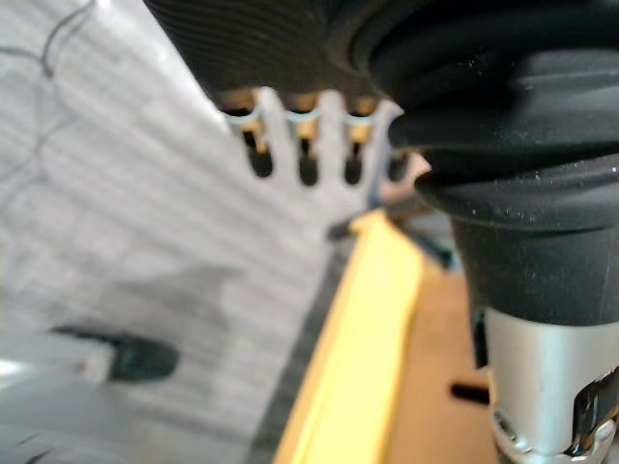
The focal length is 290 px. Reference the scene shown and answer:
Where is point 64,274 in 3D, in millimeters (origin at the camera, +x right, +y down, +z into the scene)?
(-377, 50, 433)

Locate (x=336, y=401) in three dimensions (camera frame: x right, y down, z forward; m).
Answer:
(0.027, 0.238, 0.430)

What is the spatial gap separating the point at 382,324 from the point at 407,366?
7.9 centimetres

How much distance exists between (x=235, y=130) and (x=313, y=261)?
1.845ft

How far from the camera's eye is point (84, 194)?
46.5 cm

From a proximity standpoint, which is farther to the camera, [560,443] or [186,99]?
[186,99]

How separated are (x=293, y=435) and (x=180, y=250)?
355mm

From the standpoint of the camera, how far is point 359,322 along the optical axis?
0.485m

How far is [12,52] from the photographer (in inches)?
17.44

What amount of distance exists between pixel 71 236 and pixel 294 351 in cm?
44.3

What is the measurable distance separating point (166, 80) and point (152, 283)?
400 mm

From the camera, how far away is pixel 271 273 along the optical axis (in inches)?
24.53

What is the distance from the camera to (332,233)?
2.441 ft

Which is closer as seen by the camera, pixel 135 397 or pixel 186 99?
pixel 135 397

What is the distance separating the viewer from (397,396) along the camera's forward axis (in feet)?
1.565

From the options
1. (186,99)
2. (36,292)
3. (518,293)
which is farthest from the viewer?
(186,99)

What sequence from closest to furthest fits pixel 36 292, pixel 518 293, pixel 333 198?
1. pixel 518 293
2. pixel 36 292
3. pixel 333 198

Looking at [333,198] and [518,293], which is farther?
[333,198]

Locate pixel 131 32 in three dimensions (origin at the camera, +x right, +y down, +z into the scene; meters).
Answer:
(-0.357, -0.398, 0.556)

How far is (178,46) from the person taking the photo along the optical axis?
8.0cm

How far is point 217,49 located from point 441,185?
0.223ft

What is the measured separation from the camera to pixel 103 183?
1.583 feet

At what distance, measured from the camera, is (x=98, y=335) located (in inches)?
17.43
